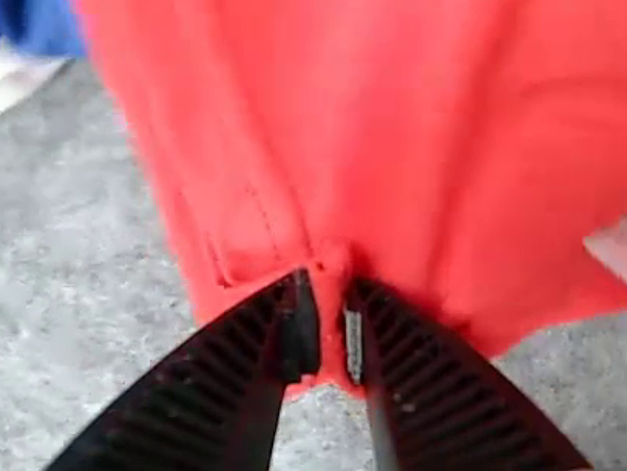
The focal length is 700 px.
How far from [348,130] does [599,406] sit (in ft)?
0.328

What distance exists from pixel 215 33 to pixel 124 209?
47mm

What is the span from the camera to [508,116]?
0.130m

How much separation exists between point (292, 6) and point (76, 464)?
0.082m

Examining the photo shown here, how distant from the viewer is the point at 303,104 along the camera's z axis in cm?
13.2

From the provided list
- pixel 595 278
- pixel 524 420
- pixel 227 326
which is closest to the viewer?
pixel 524 420

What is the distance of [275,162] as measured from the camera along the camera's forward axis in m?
0.138

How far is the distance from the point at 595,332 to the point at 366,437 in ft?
0.201

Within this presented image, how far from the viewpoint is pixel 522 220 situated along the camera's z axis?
0.137 m

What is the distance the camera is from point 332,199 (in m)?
0.137

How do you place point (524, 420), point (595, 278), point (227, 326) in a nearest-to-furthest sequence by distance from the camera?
point (524, 420), point (227, 326), point (595, 278)

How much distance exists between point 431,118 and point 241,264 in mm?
50

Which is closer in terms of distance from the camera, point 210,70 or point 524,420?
point 524,420

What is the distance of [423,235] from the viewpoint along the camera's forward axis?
0.447ft

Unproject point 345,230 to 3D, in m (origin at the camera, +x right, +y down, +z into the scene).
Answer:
(0.006, -0.001, 0.138)

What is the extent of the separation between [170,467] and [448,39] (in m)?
0.081

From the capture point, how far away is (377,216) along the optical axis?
0.136 metres

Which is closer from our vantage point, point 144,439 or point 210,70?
point 144,439

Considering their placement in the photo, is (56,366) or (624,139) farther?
(56,366)

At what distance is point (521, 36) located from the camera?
0.123m

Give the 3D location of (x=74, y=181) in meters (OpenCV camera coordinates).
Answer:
(-0.050, -0.012, 0.151)

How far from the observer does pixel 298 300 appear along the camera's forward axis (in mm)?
124

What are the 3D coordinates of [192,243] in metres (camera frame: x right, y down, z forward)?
(-0.025, 0.001, 0.148)
